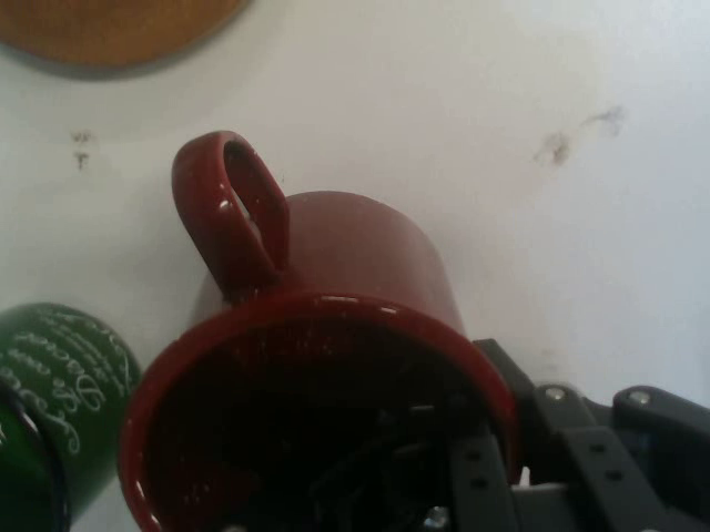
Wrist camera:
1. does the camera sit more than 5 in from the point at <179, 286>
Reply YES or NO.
YES.
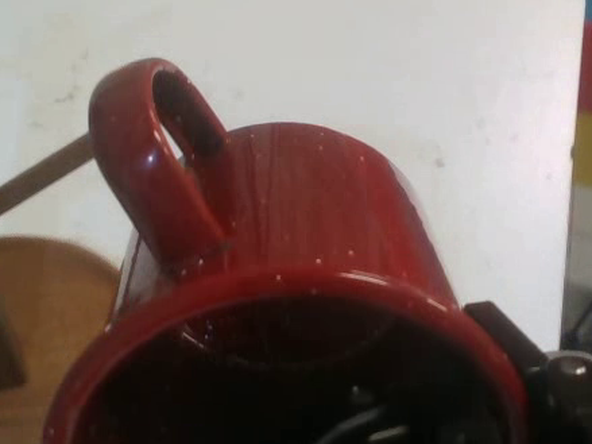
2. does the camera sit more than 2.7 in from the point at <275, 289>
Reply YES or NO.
YES.
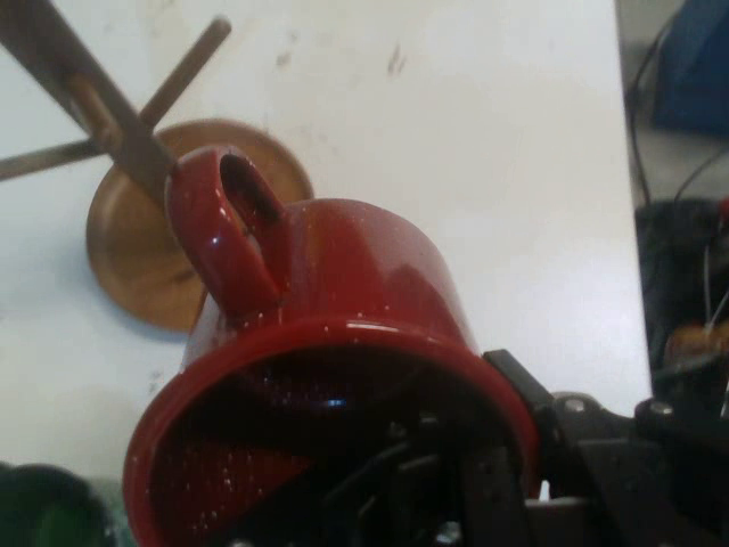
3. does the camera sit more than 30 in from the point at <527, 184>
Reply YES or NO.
NO.
